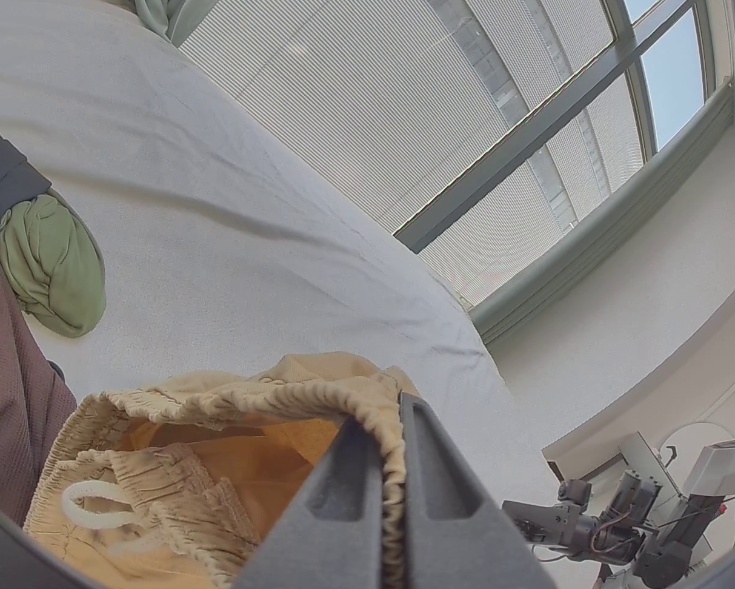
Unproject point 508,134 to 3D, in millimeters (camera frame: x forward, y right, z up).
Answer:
(1310, 693, 763)

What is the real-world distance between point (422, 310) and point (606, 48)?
166.7 centimetres

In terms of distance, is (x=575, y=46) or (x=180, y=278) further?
(x=575, y=46)

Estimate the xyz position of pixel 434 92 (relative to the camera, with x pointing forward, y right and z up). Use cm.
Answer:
(111.6, 27.6, 83.3)

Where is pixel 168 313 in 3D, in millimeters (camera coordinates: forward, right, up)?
(318, -218, -28)

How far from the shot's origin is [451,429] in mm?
651

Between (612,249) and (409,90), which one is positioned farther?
(612,249)

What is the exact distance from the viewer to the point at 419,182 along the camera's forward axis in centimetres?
141.1

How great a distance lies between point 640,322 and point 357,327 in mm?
1891

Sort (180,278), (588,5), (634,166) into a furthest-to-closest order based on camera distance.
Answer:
1. (634,166)
2. (588,5)
3. (180,278)

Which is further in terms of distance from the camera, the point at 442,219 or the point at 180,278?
the point at 442,219

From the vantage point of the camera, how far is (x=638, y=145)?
141.7 cm

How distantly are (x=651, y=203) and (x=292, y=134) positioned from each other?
2.22 metres

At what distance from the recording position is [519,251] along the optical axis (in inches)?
68.44

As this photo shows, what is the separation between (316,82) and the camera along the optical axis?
100.4 centimetres

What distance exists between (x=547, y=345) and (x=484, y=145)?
1.33m

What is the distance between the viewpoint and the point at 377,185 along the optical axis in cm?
137.9

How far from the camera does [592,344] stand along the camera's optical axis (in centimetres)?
168.7

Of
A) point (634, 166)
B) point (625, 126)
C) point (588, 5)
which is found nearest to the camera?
point (588, 5)

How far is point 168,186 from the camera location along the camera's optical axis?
41.0 centimetres

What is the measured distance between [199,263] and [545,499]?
1011 mm

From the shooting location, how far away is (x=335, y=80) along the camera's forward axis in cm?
101.3

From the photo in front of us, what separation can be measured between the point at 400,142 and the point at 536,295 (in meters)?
1.31
